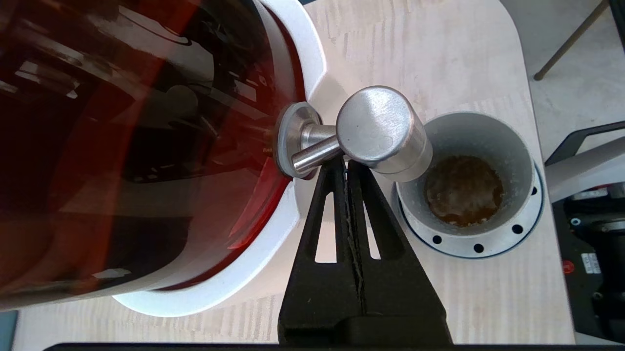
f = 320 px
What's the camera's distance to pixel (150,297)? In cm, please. Somewhere near 15.9cm.
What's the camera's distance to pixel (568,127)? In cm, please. Somewhere near 88.0cm.
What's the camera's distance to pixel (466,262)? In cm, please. Somewhere near 32.0cm.
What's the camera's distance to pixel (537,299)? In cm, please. Somewhere near 28.8cm.
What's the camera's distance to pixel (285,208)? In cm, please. Somewhere near 14.2cm.
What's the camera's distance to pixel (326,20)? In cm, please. Somewhere near 44.3cm.
